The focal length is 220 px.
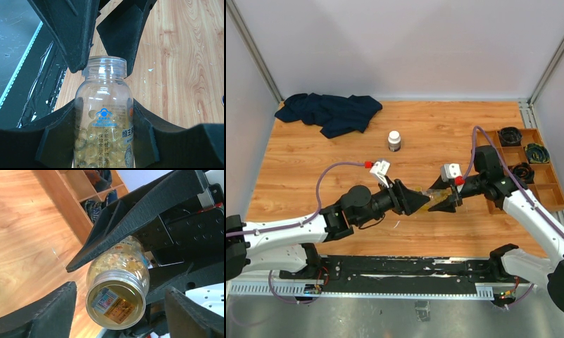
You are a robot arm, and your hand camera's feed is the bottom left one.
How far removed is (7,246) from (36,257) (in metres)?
0.05

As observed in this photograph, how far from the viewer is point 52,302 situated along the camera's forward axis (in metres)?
0.11

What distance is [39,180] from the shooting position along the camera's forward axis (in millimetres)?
450

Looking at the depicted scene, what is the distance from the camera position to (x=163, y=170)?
0.63 meters

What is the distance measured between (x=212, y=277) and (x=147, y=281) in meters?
0.06

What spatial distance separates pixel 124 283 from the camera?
135 millimetres

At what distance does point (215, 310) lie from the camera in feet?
1.19

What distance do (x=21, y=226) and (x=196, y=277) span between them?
30.9cm

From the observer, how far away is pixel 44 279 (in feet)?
1.21

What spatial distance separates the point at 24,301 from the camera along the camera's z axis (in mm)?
328

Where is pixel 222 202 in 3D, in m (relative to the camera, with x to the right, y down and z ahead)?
(0.086, -0.040, 0.165)

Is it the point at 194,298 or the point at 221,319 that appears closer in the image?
the point at 221,319

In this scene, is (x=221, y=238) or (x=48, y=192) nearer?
(x=221, y=238)

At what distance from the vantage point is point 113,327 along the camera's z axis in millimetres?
145

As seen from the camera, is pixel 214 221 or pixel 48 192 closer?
pixel 214 221

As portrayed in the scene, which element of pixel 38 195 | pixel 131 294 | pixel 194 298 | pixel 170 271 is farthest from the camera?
pixel 38 195

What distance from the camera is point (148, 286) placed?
164 mm

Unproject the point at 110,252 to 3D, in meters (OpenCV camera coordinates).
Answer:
(-0.001, -0.001, 0.163)

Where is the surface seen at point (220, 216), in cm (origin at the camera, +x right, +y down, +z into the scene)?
(8.3, -2.8, 16.2)

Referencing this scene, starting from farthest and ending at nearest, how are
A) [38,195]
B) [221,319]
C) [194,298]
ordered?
1. [38,195]
2. [194,298]
3. [221,319]

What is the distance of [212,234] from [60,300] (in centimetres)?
13.0

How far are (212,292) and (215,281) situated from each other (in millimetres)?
241

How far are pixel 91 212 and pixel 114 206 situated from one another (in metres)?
0.26
